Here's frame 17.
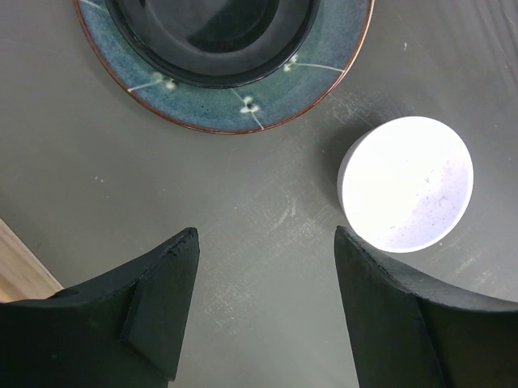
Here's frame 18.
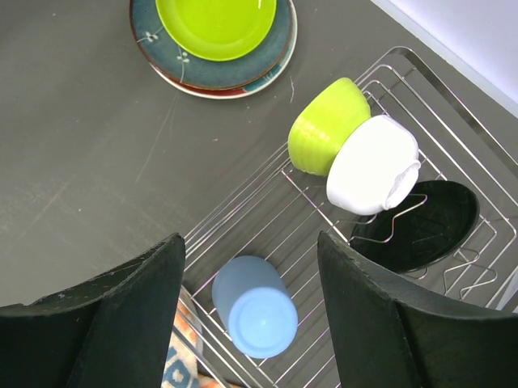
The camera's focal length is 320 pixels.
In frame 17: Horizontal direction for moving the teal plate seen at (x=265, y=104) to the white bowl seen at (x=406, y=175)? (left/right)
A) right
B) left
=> A)
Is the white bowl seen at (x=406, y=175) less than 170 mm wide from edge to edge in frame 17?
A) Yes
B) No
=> A)
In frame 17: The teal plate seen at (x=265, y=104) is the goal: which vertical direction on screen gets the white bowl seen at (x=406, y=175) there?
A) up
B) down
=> A)
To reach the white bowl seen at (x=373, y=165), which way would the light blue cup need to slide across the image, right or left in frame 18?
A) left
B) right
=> B)
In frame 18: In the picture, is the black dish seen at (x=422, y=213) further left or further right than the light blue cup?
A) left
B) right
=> B)
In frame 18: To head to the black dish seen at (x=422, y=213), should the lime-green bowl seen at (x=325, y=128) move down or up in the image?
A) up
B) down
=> B)
